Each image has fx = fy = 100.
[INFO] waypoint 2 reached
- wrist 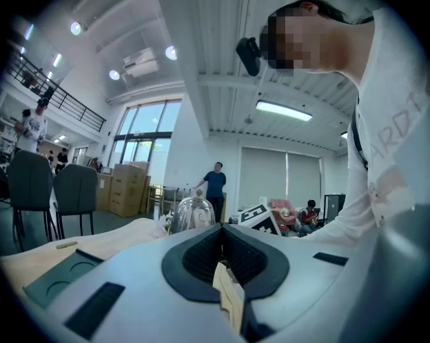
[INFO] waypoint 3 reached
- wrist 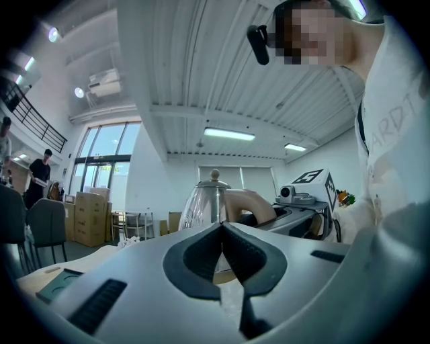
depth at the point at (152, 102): 148 centimeters
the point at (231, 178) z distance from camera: 403 centimeters
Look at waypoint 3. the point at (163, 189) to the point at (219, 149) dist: 236 centimeters
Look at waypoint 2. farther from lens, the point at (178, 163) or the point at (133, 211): the point at (178, 163)
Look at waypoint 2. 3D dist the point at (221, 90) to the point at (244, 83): 58 centimeters
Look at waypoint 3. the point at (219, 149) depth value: 360 centimeters
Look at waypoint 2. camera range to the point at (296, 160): 334 centimeters
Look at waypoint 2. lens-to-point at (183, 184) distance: 308 centimeters
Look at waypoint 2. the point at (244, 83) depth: 138 centimeters
